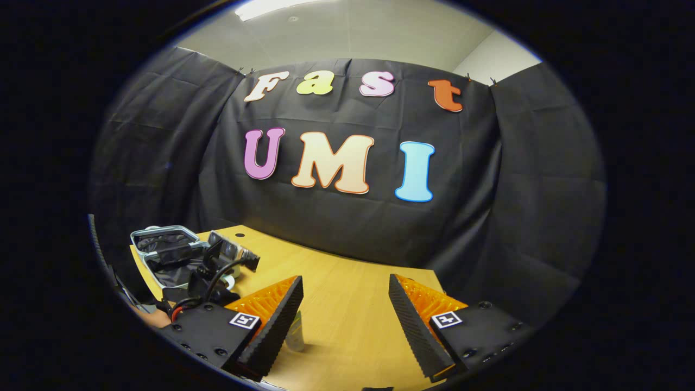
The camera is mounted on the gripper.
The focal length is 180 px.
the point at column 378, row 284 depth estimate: 0.58m
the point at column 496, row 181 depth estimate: 0.65m
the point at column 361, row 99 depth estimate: 0.79m
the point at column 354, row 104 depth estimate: 0.79m
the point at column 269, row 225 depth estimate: 0.86m
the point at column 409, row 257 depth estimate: 0.75m
